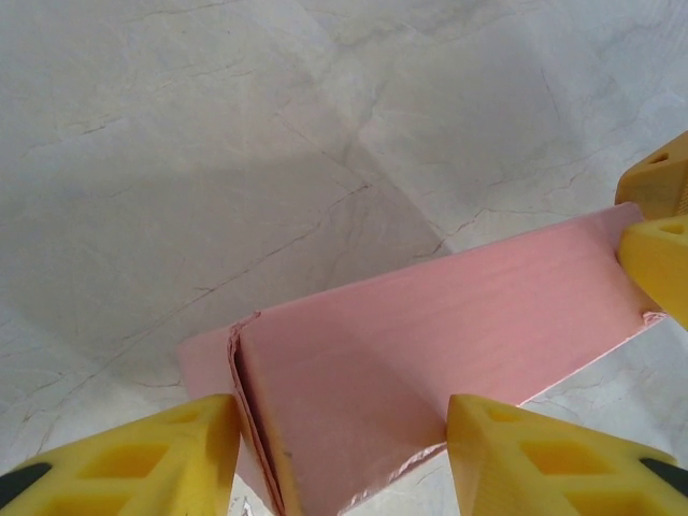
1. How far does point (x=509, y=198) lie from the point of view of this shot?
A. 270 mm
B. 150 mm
A. 270 mm
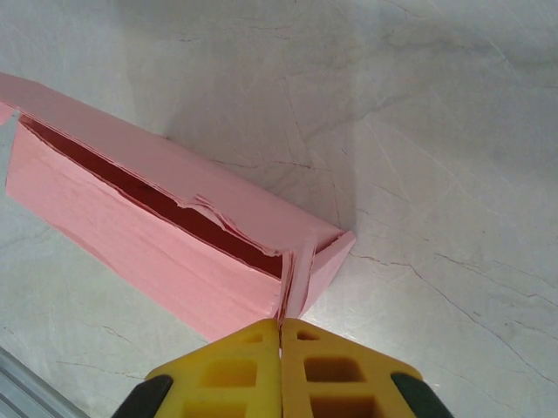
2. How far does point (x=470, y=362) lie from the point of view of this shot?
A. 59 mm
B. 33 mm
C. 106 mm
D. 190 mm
D. 190 mm
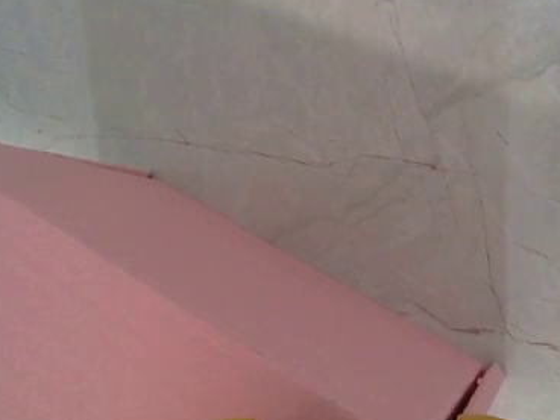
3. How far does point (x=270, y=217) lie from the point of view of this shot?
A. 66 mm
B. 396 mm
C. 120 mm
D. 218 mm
D. 218 mm
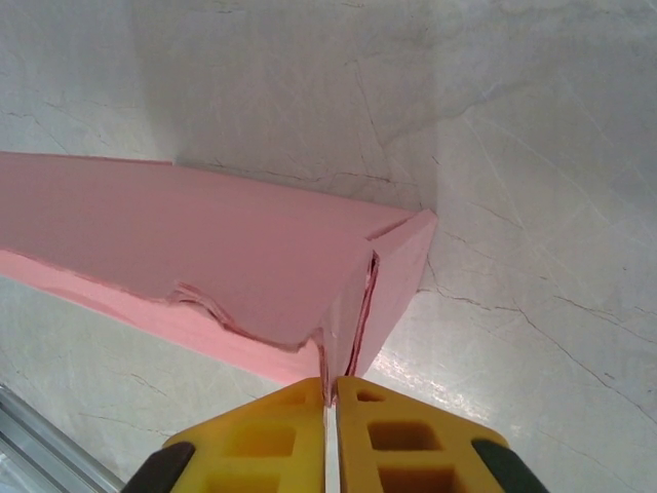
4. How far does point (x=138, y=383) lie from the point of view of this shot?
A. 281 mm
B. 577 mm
A. 281 mm
